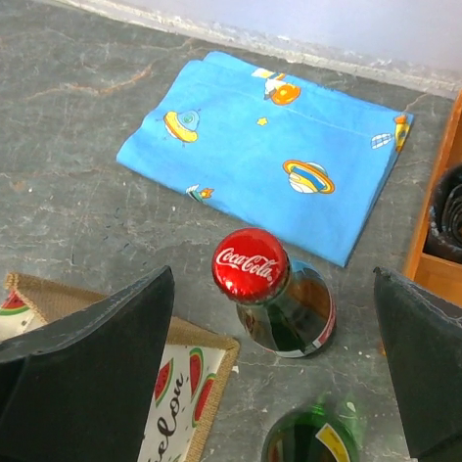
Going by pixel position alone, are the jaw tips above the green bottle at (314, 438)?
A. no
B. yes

B. yes

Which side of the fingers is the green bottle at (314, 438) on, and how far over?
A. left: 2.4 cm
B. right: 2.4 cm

B. right: 2.4 cm

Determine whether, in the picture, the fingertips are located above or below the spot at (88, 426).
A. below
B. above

B. above

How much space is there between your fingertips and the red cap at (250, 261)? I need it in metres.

0.019 m.

